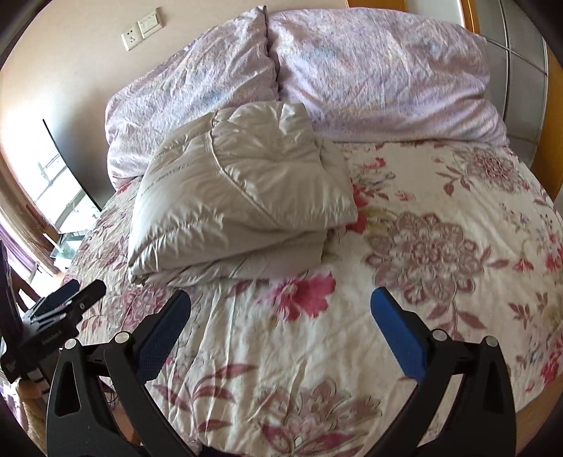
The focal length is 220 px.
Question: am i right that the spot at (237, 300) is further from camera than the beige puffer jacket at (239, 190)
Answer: yes

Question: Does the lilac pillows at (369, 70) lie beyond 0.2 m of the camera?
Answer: yes

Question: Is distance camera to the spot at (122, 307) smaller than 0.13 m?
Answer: no

